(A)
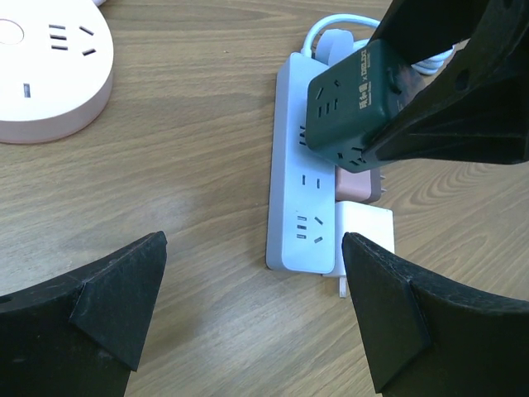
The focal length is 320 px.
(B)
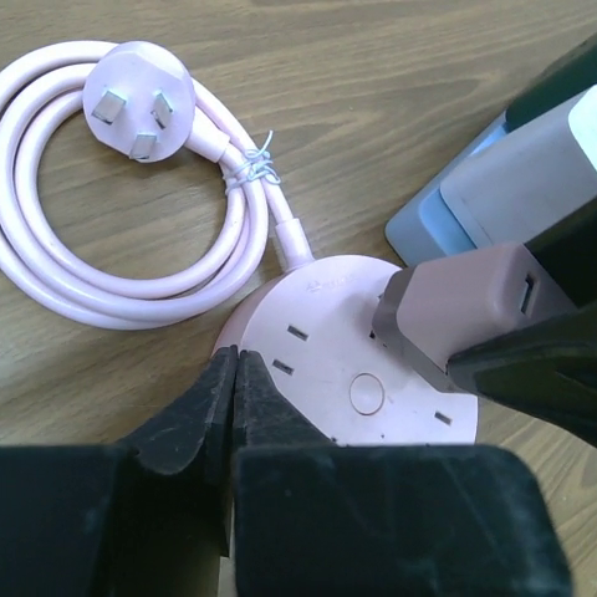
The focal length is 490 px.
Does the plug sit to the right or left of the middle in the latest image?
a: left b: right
a

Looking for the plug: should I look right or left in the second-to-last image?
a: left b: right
b

